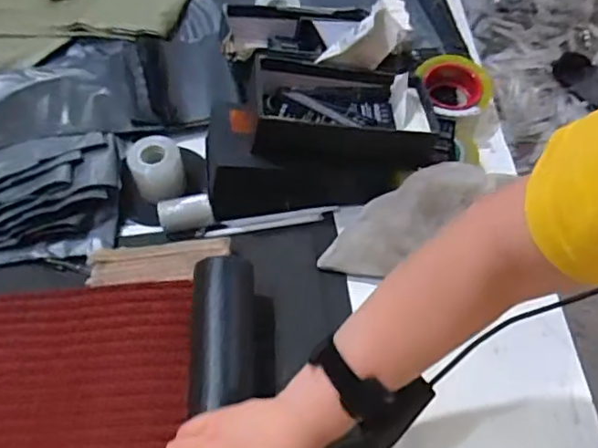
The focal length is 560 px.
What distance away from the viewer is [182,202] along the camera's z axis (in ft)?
2.34

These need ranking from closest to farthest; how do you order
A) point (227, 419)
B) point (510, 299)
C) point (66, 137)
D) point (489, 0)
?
point (510, 299)
point (227, 419)
point (66, 137)
point (489, 0)

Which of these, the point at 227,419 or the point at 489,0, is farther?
the point at 489,0

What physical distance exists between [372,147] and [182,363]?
33.2 cm

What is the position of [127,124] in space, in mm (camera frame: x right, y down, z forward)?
(-244, -142, 801)

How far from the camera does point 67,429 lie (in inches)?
22.60

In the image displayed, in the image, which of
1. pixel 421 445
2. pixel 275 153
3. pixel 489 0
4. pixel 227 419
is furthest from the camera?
pixel 489 0

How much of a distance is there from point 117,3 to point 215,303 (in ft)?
2.01

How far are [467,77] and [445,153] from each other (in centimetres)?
14.1

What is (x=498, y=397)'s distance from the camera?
1.980 feet

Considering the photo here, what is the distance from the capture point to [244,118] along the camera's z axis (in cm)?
69.5

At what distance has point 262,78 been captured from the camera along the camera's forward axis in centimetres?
69.6

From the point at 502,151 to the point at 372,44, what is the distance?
25.2 cm

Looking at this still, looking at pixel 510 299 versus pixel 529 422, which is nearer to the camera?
pixel 510 299

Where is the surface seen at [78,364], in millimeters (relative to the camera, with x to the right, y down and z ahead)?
(-237, 152, 609)

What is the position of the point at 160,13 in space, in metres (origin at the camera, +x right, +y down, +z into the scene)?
(-0.228, -0.347, 0.925)

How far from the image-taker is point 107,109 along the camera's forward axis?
82.7cm

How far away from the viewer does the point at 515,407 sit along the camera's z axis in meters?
0.58

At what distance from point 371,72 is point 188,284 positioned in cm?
34.5

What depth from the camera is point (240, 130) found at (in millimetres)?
683

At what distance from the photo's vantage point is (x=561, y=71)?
1.95 meters

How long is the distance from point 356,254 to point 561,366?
251mm

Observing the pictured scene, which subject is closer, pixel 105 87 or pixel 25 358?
pixel 25 358
